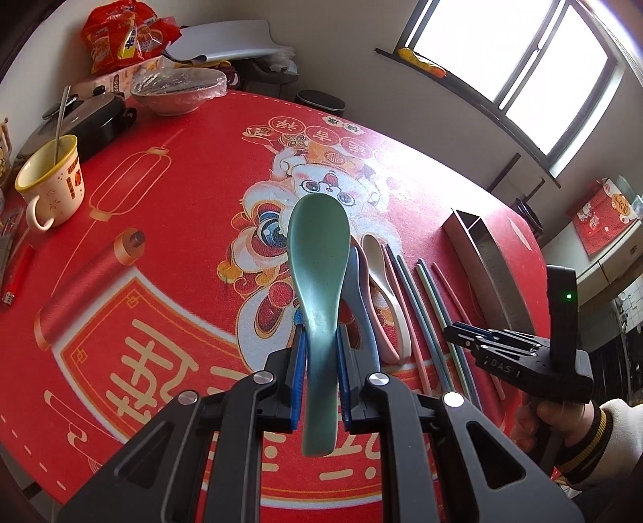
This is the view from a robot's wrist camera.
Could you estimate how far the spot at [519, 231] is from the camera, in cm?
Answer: 55.0 cm
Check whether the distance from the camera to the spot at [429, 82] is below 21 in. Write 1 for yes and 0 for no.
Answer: 0
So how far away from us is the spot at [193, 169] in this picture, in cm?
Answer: 28.5 cm
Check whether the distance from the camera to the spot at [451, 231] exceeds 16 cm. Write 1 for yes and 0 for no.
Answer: 1
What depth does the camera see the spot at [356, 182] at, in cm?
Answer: 37.3 cm
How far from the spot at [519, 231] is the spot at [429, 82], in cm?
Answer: 86.9 cm
